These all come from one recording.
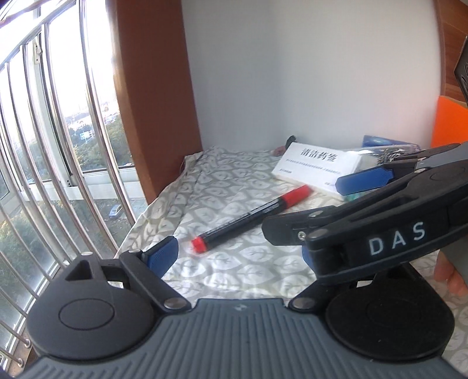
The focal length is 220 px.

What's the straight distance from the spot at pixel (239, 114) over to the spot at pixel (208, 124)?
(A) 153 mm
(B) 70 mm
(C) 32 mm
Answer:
(B)
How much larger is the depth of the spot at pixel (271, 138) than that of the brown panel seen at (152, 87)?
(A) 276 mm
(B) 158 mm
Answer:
(B)
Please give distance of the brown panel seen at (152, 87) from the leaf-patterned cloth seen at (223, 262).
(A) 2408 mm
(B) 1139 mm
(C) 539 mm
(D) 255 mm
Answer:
(D)
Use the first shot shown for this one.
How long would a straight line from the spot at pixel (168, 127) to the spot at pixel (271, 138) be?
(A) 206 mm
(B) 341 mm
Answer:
(A)
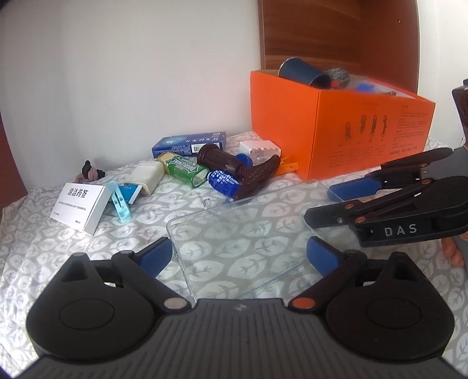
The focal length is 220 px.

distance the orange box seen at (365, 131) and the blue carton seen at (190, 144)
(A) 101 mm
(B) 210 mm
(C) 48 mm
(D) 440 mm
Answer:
(B)
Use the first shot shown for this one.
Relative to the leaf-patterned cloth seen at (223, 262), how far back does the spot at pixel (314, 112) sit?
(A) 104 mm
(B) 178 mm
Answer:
(B)
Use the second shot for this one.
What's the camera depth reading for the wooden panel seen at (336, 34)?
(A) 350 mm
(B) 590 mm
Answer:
(A)
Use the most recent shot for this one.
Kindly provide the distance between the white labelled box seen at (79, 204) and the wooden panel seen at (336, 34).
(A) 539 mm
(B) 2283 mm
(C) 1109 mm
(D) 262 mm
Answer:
(A)
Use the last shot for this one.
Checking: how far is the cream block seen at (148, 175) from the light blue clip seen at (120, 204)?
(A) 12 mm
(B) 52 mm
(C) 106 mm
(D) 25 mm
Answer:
(B)
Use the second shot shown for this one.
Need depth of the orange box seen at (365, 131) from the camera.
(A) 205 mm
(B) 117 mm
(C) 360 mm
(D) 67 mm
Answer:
(A)
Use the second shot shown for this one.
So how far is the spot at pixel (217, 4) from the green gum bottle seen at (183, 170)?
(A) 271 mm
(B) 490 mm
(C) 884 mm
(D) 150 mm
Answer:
(A)
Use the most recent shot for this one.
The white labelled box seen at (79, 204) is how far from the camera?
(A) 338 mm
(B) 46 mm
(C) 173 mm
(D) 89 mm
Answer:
(C)
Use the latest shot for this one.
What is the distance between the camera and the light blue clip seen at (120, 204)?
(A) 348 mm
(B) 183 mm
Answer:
(B)
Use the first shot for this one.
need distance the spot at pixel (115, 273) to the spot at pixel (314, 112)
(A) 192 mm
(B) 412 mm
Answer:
(B)
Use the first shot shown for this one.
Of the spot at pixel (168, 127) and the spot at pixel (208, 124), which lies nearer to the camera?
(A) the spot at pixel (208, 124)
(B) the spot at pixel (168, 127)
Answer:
(B)
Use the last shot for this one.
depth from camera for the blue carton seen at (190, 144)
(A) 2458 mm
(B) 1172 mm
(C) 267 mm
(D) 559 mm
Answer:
(C)
